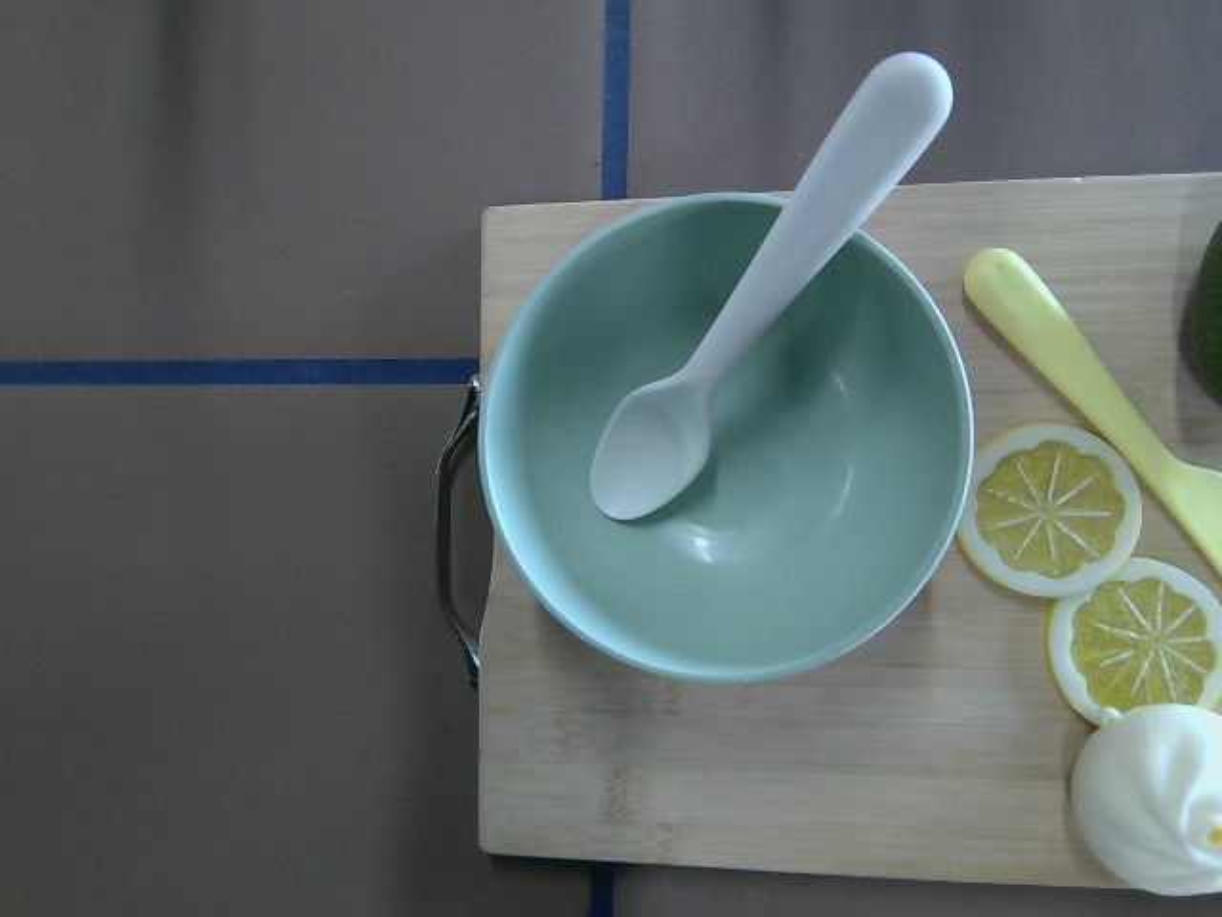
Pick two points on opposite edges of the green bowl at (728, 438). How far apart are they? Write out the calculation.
Real size ≈ 13.6 cm
Edge pixels: (725, 195), (725, 681)
Size in pixels = 681 - 195 = 486 px
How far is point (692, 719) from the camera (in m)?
0.32
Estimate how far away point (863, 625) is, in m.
0.23
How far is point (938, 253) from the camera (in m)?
0.31
